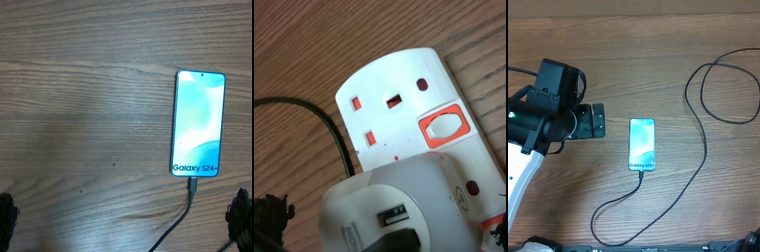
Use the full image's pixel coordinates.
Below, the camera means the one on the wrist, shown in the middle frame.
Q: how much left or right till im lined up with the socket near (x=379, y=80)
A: Left 1.0 centimeters
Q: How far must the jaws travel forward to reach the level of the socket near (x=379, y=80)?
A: Approximately 5.0 centimeters
